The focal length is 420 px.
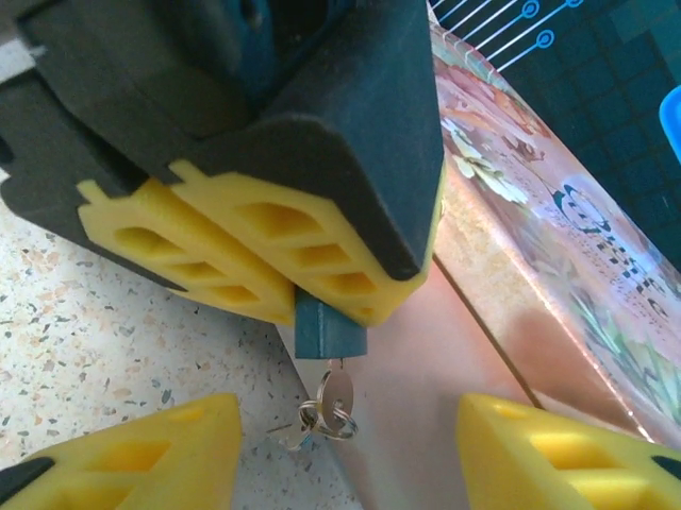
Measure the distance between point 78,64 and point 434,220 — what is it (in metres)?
0.06

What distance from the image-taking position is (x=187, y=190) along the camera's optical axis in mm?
49

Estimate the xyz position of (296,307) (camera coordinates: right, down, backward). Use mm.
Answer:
(-10, 10, -87)

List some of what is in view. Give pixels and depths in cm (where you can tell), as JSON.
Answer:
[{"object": "small silvery key", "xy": [336, 390]}, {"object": "padlock", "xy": [328, 328], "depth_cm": 8.5}]

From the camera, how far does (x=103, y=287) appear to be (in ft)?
0.48

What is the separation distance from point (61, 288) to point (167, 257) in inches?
3.61

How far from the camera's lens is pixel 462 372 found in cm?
10.8

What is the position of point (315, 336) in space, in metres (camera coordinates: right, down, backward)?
(-0.005, 0.016, -0.085)

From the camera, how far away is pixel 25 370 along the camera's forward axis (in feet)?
0.40

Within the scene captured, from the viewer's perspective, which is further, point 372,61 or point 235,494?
point 235,494

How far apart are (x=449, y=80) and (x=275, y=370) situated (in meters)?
0.14

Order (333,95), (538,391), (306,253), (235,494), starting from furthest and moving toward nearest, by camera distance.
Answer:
(235,494), (538,391), (306,253), (333,95)

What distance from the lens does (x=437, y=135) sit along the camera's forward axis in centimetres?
8.1

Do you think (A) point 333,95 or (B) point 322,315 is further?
(B) point 322,315

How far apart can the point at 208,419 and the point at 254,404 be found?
9.8 cm

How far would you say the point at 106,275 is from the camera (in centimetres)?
14.8

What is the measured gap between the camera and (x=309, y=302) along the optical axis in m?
0.08

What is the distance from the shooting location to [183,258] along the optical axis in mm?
70
